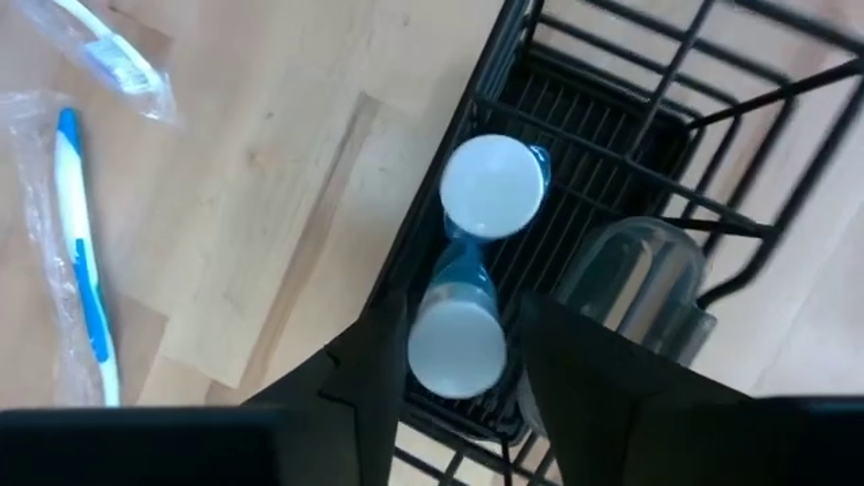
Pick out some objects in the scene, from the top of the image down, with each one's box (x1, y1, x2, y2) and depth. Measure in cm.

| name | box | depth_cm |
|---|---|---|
| black wire basket | [367, 0, 864, 485] | 18.6 |
| clear plastic wrapper | [14, 0, 177, 123] | 19.6 |
| blue and white toothbrush | [54, 0, 166, 94] | 18.4 |
| clear plastic wrapper | [0, 92, 104, 406] | 20.2 |
| blue and white toothbrush | [54, 108, 120, 406] | 20.1 |

